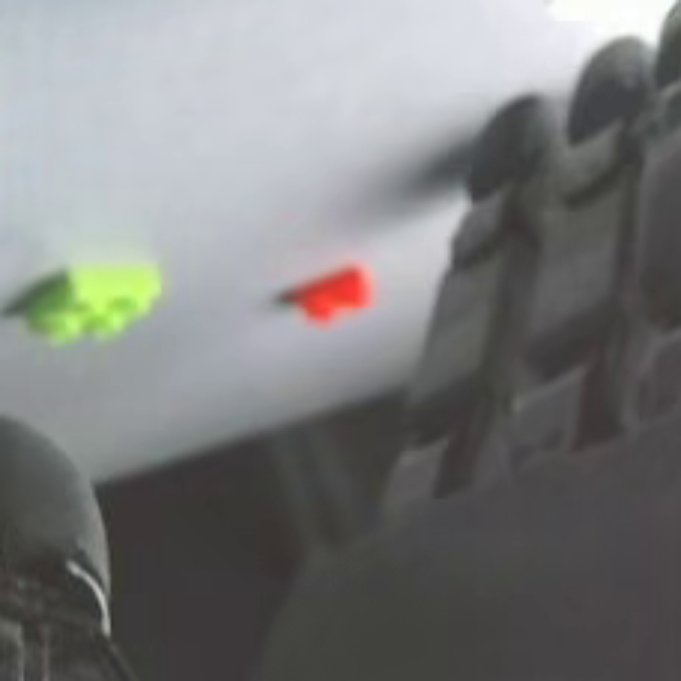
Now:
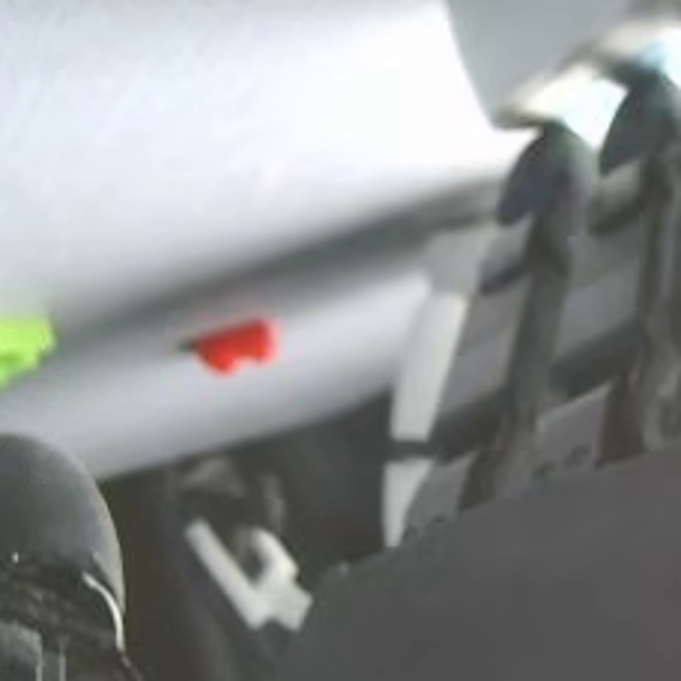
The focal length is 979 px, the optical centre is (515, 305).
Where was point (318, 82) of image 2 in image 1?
out of view
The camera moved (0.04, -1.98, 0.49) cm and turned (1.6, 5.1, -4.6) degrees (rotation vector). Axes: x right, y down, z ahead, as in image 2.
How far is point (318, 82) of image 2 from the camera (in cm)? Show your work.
Same point in image 1: out of view, so can't triangulate
Estimated depth ≈ 23.4 cm
